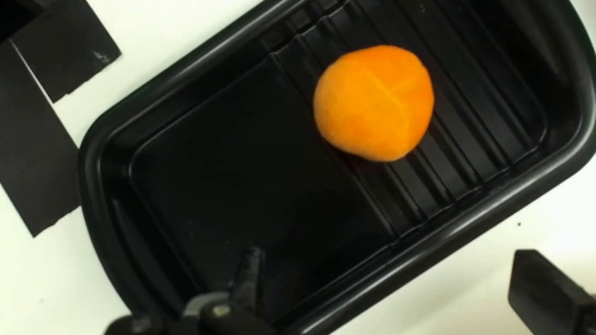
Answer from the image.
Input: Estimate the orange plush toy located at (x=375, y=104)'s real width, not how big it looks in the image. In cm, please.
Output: 5.6 cm
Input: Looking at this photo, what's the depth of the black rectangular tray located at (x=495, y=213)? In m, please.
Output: 0.218 m
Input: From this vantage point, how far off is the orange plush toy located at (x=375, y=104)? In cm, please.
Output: 20.2 cm
